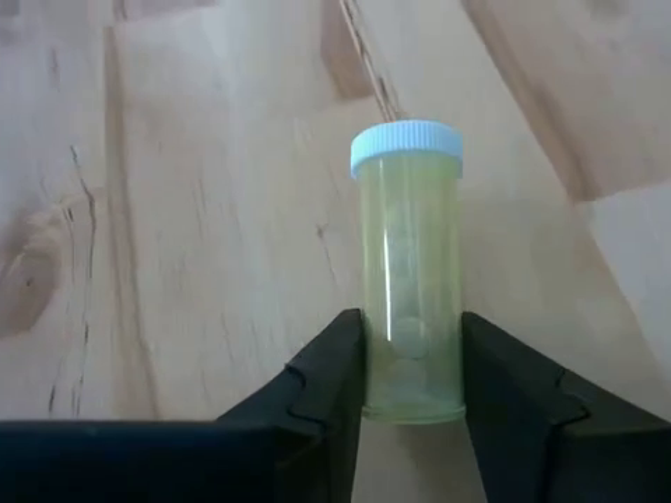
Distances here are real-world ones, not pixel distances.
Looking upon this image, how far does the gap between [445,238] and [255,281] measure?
2.14 inches

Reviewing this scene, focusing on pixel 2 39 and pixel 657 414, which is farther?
pixel 2 39

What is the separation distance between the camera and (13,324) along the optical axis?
0.410 feet

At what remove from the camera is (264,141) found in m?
0.145

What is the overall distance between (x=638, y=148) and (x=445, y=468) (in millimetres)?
112

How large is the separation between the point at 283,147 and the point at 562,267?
0.295ft

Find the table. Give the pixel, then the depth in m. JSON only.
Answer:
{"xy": [206, 210], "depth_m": 0.136}

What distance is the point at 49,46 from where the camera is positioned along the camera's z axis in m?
0.173

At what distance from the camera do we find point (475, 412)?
0.086 meters

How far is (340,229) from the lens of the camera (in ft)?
0.422

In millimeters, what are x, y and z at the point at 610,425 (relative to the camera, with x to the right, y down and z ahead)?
(35, 22, 55)

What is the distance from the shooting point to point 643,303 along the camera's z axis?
0.364 ft

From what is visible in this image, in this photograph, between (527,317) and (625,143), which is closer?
(527,317)

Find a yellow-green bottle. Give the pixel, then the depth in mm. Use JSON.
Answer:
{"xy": [410, 273], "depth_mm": 93}

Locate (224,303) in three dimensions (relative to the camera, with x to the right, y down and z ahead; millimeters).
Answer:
(-29, 14, 122)

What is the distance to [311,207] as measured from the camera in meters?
0.133

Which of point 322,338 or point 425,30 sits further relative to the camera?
point 425,30

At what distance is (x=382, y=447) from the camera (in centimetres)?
10.3

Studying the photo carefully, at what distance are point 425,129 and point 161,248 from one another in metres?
0.081
